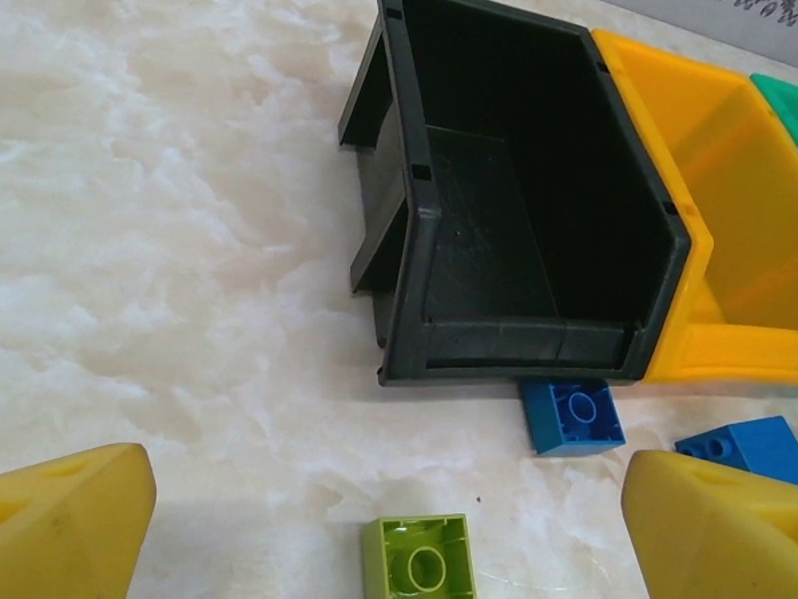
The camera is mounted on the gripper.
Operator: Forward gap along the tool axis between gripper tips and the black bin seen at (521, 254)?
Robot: Roughly 19.3 cm.
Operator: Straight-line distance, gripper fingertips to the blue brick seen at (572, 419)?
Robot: Roughly 15.0 cm.
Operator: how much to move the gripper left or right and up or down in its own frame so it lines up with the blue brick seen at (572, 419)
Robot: Right by 7.7 cm, then down by 7.6 cm.
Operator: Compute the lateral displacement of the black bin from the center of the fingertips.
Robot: Right by 7.2 cm.
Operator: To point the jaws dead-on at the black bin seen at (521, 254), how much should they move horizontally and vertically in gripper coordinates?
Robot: Right by 7.2 cm, then down by 3.9 cm.
